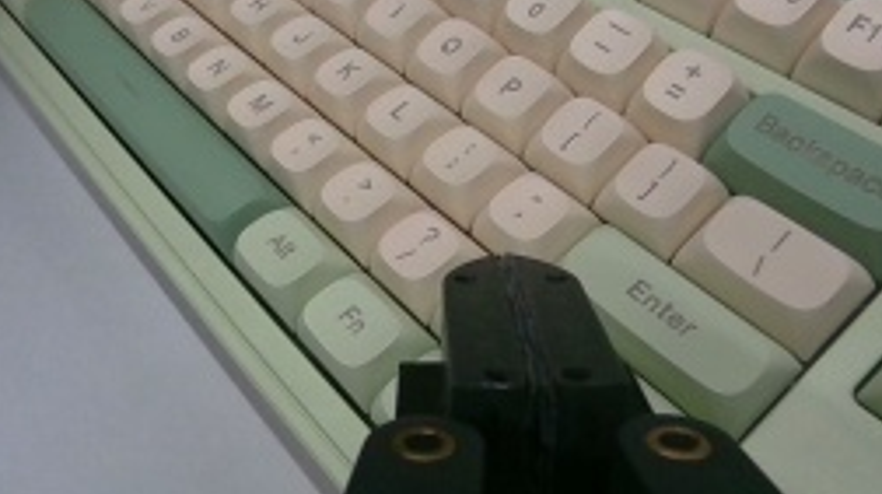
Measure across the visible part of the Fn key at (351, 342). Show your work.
Physical span ≈ 1.6 cm
Edges: (326, 368), (390, 304)
Apparent span = √((390 - 326)² + (368 - 304)²) = 91 px
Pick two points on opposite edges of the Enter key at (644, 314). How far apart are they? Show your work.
Physical span ≈ 4.0 cm
Edges: (565, 257), (769, 404)
Apparent span = √((769 - 565)² + (404 - 257)²) = 251 px
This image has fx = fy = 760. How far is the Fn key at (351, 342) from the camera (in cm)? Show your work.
Distance from the camera = focal length · physical span / apparent span = 760 · 1.6 / 91 = 13.4 cm
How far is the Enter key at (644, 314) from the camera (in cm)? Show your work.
Distance from the camera = focal length · physical span / apparent span = 760 · 4.0 / 251 = 12.1 cm
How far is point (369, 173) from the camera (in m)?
0.153
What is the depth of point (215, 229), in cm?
15.7
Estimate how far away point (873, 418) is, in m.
0.113
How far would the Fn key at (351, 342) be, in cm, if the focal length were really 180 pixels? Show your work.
Distance from the camera = focal length · physical span / apparent span = 180 · 1.6 / 91 = 3.2 cm
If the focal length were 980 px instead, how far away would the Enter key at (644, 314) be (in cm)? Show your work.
Distance from the camera = focal length · physical span / apparent span = 980 · 4.0 / 251 = 15.6 cm
